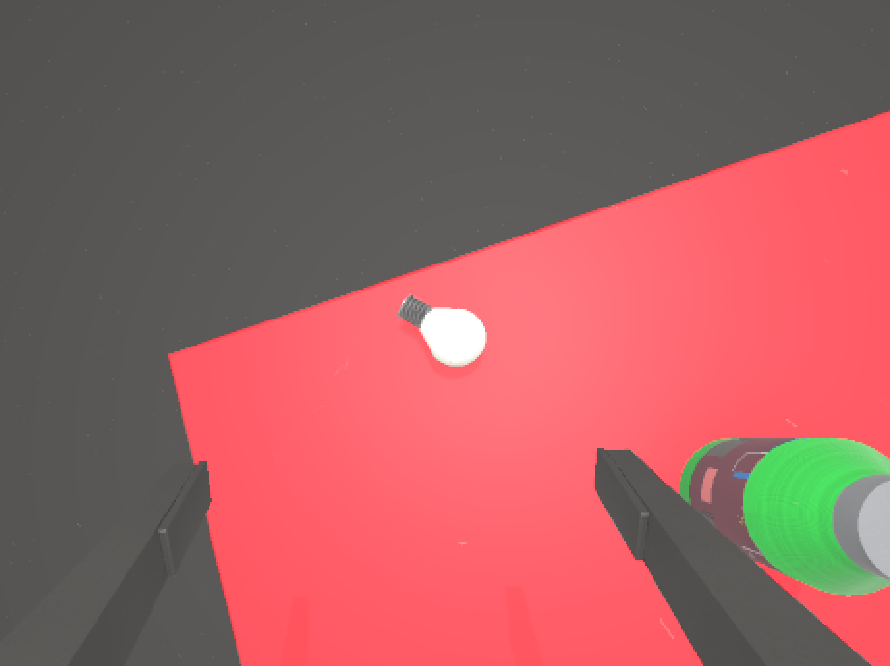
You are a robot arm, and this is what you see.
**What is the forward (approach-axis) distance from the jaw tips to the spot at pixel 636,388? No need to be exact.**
6in

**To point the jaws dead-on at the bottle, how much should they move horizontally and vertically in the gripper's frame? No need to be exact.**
right by 5in; down by 1in

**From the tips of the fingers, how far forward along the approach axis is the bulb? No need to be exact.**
6in

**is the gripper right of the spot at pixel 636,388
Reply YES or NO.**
NO

